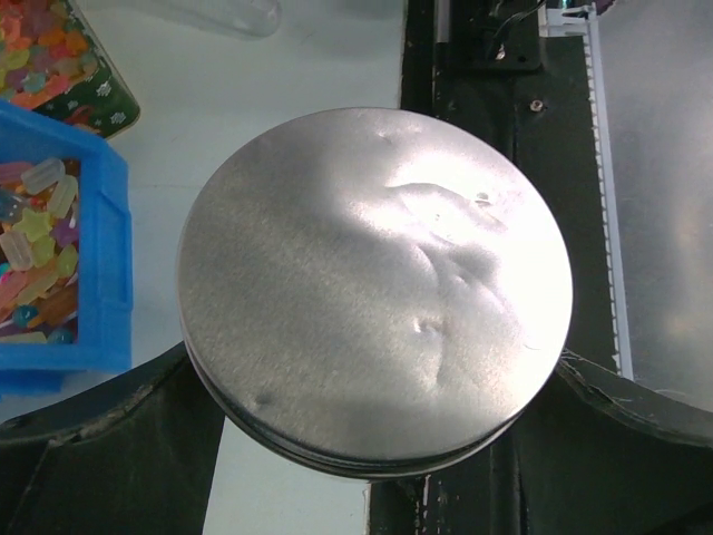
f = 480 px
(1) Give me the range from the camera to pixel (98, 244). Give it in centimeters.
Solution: 30 cm.
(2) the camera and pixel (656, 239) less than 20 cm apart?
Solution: No.
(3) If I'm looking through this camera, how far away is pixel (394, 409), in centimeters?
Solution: 8 cm.
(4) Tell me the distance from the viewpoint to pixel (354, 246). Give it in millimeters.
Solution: 97 mm.
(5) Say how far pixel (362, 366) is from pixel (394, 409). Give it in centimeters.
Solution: 1 cm.
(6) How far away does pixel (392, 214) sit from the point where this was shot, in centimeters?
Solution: 10 cm.
